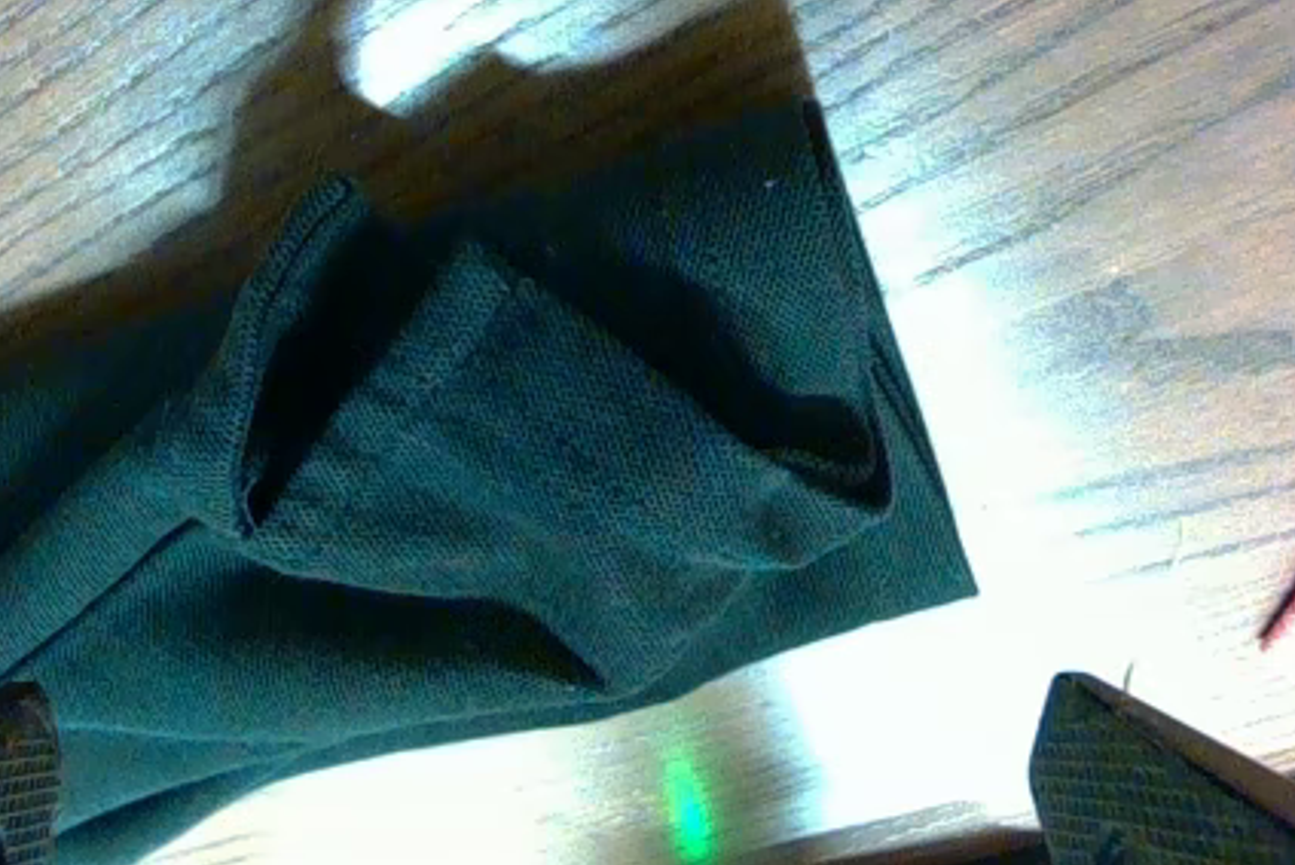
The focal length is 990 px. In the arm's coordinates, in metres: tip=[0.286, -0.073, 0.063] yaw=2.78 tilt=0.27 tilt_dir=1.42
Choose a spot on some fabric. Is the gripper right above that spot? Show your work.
Fabric: pixel (435, 502)
Going straight down, the gripper lands at: (522, 492)
Error right in the picture ≈ -0.011 m
Error up in the picture ≈ -0.001 m
Picture right, in the arm's axes = (cos(yaw), sin(yaw)) = (cos(2.78), sin(2.78)) = (-0.935, 0.354)
Picture up, in the arm's axes = (-sin(yaw), cos(yaw)) = (-0.354, -0.935)
Move = error right × picture right + error up × picture up = -0.011 × (-0.935, 0.354) + (-0.001) × (-0.354, -0.935) = (0.011, -0.003) m
Goal = tip + move = (0.286, -0.073) + (0.011, -0.003) = (0.297, -0.076) m
Distance to move = √(0.011² + (-0.003)²) = 0.011 m
Lined up (within 0.02 m)? 0.011 < 0.02, so yes
